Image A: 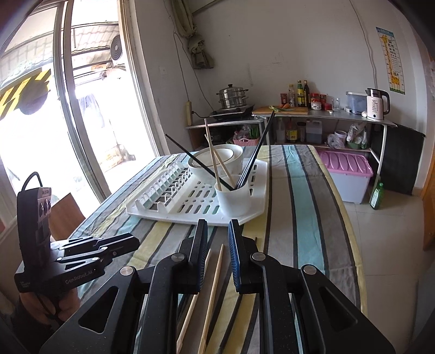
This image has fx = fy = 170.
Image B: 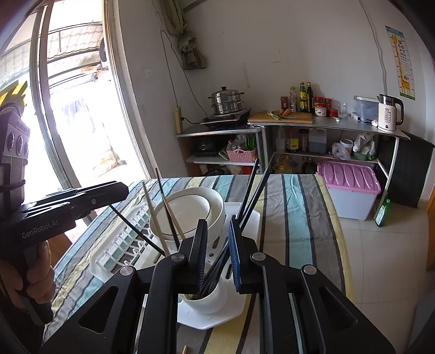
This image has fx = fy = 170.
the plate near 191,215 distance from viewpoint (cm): 34
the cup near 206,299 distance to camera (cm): 17
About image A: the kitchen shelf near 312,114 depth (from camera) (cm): 100
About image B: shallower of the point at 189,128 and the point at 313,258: point at 313,258
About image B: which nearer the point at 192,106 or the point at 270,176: point at 270,176
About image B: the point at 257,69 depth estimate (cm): 119
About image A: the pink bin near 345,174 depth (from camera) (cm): 99
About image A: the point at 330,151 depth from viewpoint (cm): 126
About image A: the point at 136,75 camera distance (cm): 106
